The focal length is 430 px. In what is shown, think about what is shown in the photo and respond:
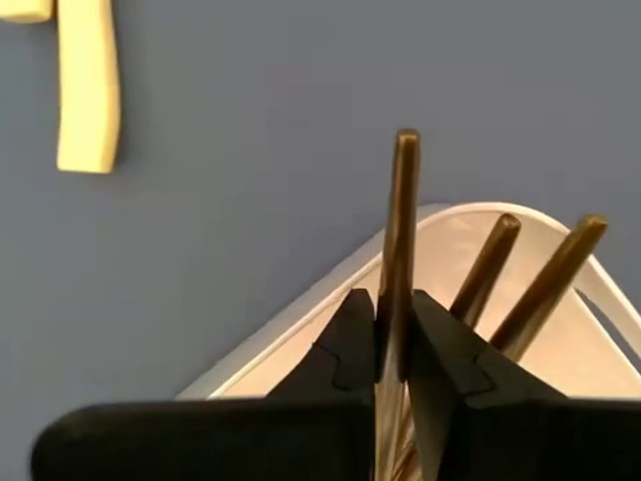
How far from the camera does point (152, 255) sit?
18.6 cm

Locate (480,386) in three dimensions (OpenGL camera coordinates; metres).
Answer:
(0.022, -0.020, -0.059)

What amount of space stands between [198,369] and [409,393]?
0.128m

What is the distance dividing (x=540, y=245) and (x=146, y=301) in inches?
6.41

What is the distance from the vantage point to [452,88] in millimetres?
154

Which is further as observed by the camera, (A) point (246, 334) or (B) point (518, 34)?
(A) point (246, 334)

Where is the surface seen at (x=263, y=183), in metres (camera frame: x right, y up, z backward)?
(-0.022, 0.022, -0.172)

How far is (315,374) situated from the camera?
6.5 centimetres

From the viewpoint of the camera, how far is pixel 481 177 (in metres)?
0.159

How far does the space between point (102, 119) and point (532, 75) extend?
0.157 m

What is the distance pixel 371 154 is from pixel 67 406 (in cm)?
18.2

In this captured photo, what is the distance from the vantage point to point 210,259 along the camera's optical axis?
183mm

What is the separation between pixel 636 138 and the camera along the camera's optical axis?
147mm

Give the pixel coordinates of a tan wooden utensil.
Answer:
(402, 201)

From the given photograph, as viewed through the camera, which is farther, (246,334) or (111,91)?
(246,334)

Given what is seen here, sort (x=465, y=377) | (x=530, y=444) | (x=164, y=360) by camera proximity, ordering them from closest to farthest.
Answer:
(x=530, y=444) < (x=465, y=377) < (x=164, y=360)

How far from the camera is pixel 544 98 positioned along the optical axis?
5.89 inches

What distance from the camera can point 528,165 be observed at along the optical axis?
0.509 feet
